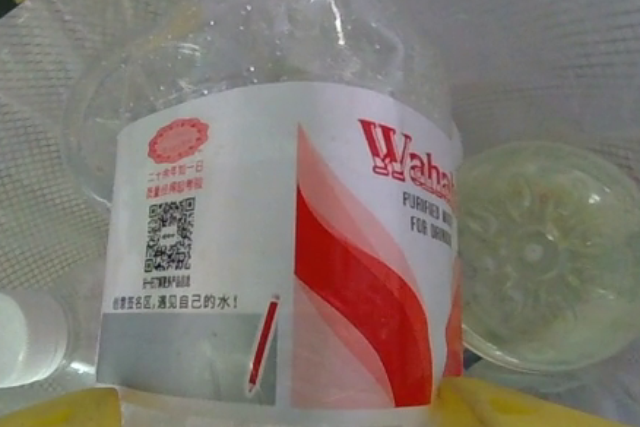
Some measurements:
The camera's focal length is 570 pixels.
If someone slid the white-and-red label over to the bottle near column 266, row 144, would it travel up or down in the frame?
up
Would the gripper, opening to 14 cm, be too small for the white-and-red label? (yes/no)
No
